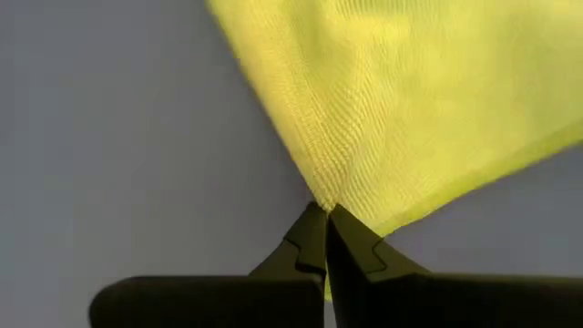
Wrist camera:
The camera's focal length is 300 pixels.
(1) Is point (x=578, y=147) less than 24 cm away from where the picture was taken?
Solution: yep
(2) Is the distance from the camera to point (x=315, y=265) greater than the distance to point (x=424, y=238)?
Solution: nope
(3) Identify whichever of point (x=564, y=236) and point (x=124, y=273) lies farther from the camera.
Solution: point (x=124, y=273)
